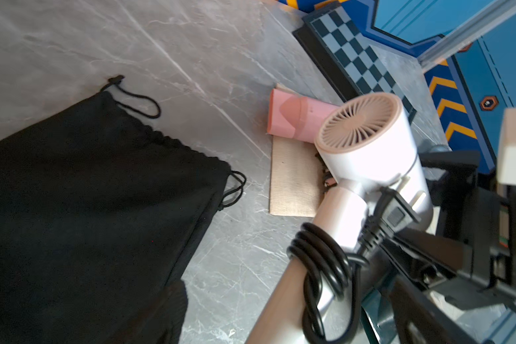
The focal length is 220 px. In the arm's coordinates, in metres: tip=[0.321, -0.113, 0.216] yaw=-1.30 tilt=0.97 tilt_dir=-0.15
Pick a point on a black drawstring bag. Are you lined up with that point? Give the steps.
Black drawstring bag: pixel (82, 209)
Spot straight below the gripper: (201, 271)
Gap right in the picture ≈ -0.113 m
Gap up in the picture ≈ 0.050 m
Picture right, in the arm's axes = (cos(yaw), sin(yaw)) = (cos(-1.30), sin(-1.30)) = (0.267, -0.964)
Picture up, in the arm's axes = (-sin(yaw), cos(yaw)) = (0.964, 0.267)
Move = gap right · picture right + gap up · picture up = -0.113 · (0.267, -0.964) + 0.050 · (0.964, 0.267) = (0.018, 0.122) m
Target = tip + move = (0.321, -0.113) + (0.018, 0.122) = (0.339, 0.009) m
Length of the move = √(0.018² + 0.122²) = 0.123 m
Lined up (within 0.02 m)? 0.123 ≥ 0.02, so no
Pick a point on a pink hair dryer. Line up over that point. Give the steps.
Pink hair dryer: pixel (300, 120)
Spot straight below the gripper: (201, 271)
Gap right in the picture ≈ 0.103 m
Gap up in the picture ≈ 0.190 m
Picture right, in the arm's axes = (cos(yaw), sin(yaw)) = (cos(-1.30), sin(-1.30)) = (0.267, -0.964)
Picture up, in the arm's axes = (-sin(yaw), cos(yaw)) = (0.964, 0.267)
Move = gap right · picture right + gap up · picture up = 0.103 · (0.267, -0.964) + 0.190 · (0.964, 0.267) = (0.211, -0.049) m
Target = tip + move = (0.321, -0.113) + (0.211, -0.049) = (0.532, -0.162) m
Length of the move = √(0.211² + (-0.049)²) = 0.217 m
Lined up already (within 0.02 m)? 0.217 ≥ 0.02, so no
